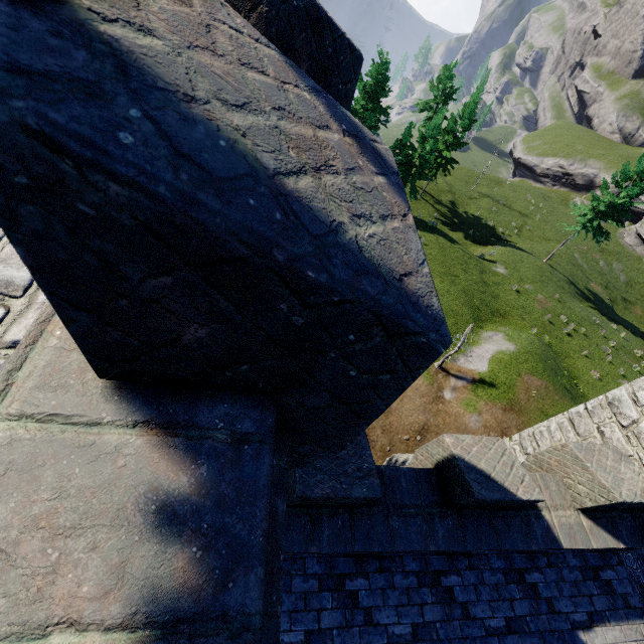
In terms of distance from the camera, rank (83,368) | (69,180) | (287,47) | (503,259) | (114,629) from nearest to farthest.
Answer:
(69,180) → (114,629) → (83,368) → (287,47) → (503,259)

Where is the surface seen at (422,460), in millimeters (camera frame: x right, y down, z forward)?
(2166, 2993, 6965)

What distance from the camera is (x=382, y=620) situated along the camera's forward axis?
6152mm

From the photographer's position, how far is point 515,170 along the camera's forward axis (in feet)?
221

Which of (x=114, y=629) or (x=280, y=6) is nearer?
(x=114, y=629)

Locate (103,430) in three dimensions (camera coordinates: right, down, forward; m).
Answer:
(-0.75, 0.37, 1.10)

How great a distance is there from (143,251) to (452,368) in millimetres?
24863

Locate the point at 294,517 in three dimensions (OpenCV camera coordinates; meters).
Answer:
(-0.46, 3.23, 5.32)

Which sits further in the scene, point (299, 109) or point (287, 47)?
point (287, 47)

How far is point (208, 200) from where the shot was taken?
26.4 inches

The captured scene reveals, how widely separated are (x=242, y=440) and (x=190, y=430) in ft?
0.61

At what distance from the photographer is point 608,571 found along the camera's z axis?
7727 mm

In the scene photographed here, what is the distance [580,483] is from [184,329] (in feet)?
28.5

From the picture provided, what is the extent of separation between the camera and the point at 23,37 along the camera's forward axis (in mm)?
581

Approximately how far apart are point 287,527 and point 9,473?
514 cm

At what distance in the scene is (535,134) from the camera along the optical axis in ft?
211

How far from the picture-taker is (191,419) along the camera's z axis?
3.90 ft

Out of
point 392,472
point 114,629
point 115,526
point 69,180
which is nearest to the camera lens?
point 69,180

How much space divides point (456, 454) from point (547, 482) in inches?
104

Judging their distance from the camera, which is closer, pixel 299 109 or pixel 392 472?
pixel 299 109

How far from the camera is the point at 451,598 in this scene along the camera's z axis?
21.8 feet

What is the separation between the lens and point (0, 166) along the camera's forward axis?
56cm

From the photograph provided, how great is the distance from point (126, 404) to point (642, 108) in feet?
307
